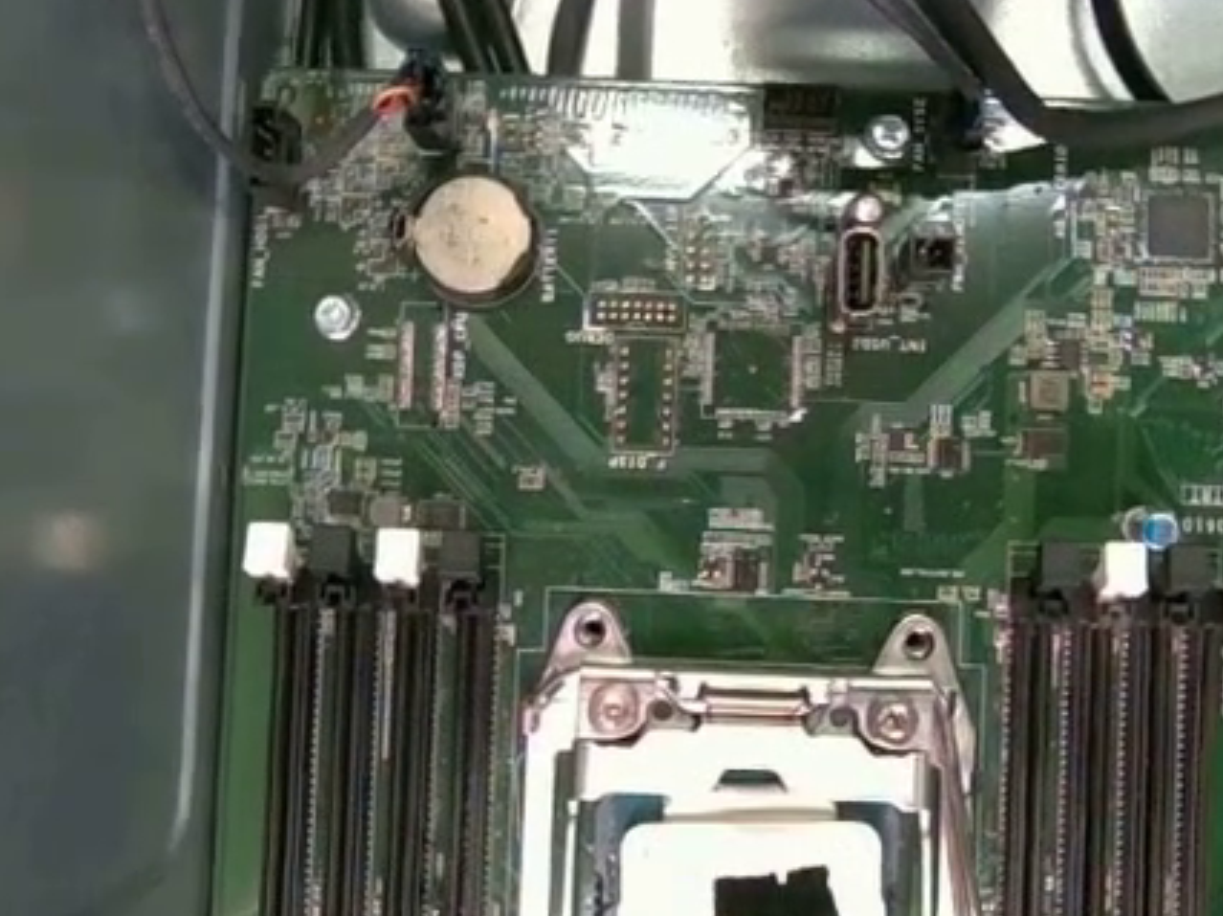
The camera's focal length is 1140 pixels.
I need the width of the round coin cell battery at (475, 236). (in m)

About 0.021 meters, judging by the image.

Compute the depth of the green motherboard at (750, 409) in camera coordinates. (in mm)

Estimated at 197 millimeters.

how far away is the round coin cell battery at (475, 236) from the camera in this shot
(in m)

That's 0.192 meters.

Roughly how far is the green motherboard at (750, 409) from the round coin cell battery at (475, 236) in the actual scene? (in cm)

About 5.5 centimeters.

